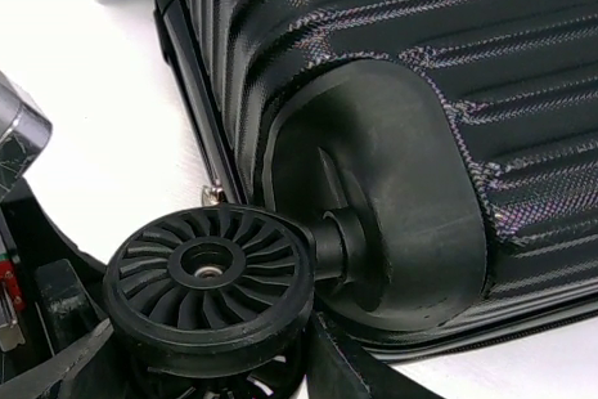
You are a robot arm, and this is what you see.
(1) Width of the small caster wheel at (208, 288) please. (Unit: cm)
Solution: Probably around 5.3 centimeters.
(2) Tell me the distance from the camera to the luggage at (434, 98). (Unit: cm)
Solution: I'd estimate 19.2 centimeters.
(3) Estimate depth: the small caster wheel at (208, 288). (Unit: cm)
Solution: The camera is 12.5 centimeters from the small caster wheel at (208, 288).
